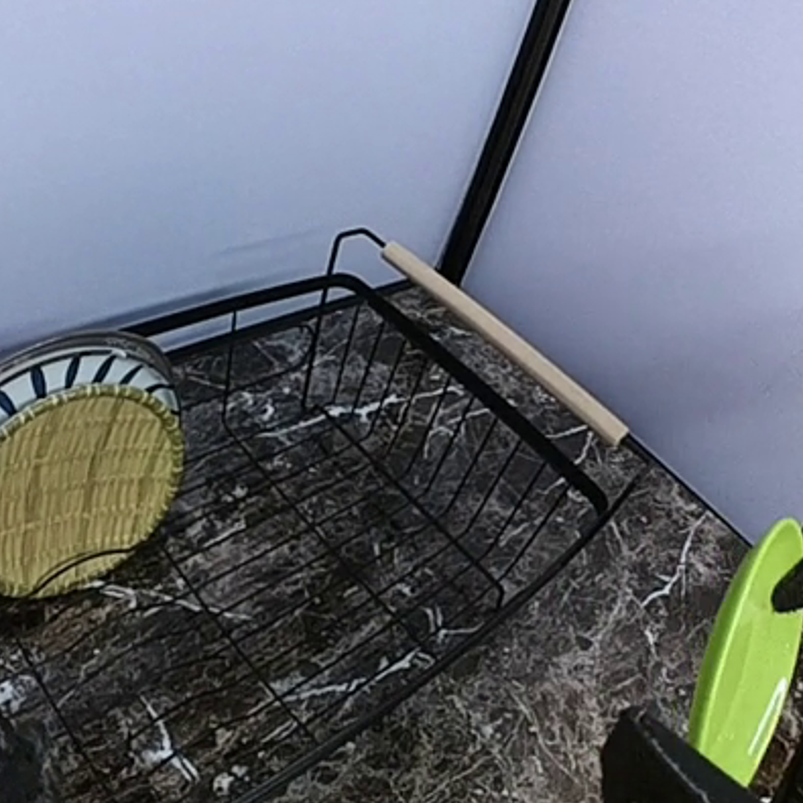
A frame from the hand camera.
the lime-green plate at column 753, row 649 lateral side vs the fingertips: right
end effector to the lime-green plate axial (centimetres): 15.3
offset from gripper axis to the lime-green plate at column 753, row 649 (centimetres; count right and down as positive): [21.9, 15.1]
